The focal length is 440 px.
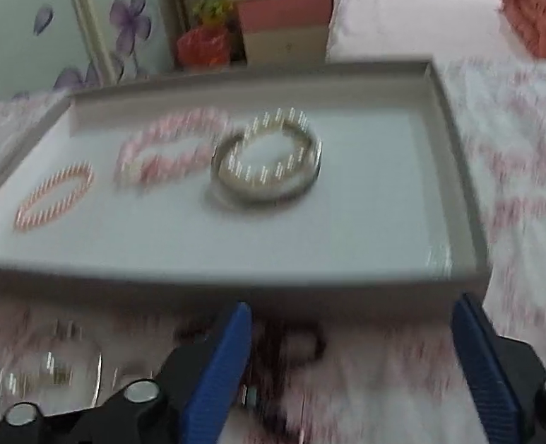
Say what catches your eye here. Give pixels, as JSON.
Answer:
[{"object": "clear bangle", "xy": [50, 375]}]

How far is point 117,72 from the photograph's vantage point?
1.670 m

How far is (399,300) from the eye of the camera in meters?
0.163

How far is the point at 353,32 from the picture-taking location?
4.011 feet

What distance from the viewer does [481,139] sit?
10.34 inches

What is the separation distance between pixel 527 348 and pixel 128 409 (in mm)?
83

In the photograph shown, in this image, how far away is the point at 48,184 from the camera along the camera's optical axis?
1.018ft

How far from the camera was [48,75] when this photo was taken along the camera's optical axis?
1.298 m

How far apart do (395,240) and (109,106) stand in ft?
0.925

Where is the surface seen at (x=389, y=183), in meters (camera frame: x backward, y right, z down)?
(-0.245, 0.067, -0.022)

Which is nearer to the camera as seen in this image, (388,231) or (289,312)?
(289,312)

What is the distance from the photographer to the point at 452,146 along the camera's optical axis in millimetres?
228

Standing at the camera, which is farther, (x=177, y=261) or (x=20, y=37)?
(x=20, y=37)

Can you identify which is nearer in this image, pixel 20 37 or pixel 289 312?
pixel 289 312

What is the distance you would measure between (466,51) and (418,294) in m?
1.106

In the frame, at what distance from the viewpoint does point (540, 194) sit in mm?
215

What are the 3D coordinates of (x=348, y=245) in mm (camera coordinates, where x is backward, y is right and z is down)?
(-218, 38, 12)

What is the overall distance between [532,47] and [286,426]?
1.223m
